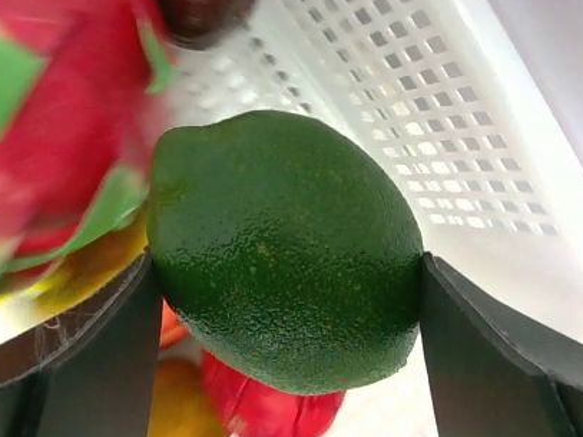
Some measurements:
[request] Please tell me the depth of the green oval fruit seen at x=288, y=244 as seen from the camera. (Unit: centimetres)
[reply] 12.1 cm
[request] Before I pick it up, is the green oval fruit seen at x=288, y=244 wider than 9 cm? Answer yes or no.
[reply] no
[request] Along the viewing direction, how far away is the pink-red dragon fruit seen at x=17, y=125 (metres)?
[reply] 0.152 m
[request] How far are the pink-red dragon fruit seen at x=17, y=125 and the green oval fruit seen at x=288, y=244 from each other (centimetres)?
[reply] 8.6 cm
